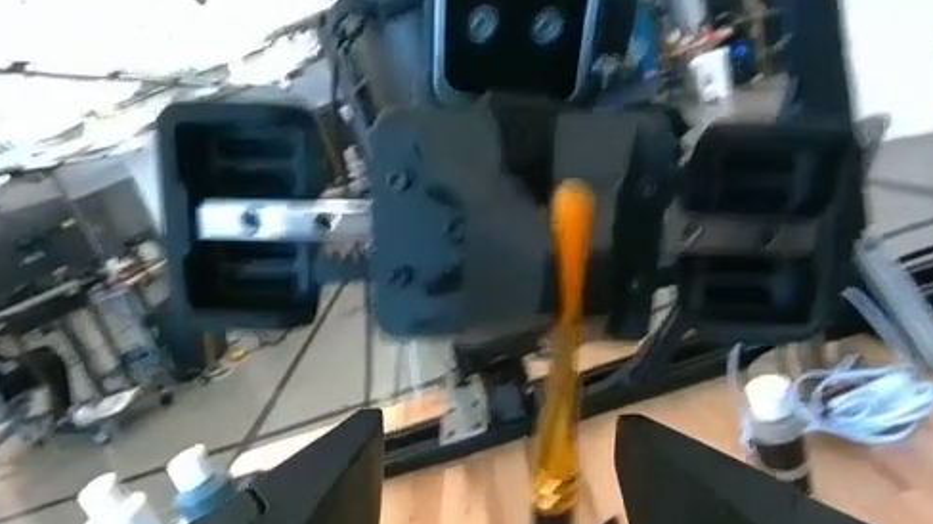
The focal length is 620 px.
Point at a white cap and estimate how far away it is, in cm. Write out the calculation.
Position in the image: (769, 389)
Endpoints: (766, 373), (769, 421)
Apparent size = sqrt((769 - 766)^2 + (421 - 373)^2) = 48 px
Actual size: about 3.3 cm
Distance = focal length * actual size / apparent size = 620 * 3.3 / 48 = 42.6 cm
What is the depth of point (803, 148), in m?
0.167
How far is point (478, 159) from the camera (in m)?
0.143
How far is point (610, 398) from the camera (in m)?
0.658
